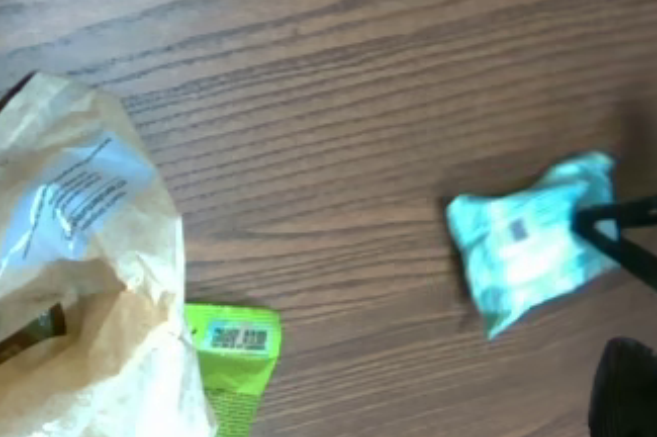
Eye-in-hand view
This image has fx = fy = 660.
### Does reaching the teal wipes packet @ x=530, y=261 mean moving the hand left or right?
Right.

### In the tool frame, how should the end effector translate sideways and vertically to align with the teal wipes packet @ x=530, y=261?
17.6 cm to the right, then 16.3 cm down.

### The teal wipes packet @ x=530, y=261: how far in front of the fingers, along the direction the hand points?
24.8 cm.

